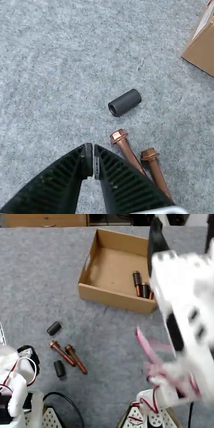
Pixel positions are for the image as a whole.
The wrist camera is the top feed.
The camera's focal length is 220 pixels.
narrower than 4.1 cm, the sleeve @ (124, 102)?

Yep.

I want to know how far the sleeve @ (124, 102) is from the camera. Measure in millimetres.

About 233 mm.

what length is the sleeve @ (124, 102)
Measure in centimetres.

About 3.7 cm.

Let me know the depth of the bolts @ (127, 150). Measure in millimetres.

About 216 mm.

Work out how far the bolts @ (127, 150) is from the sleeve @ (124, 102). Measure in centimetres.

About 5.1 cm.

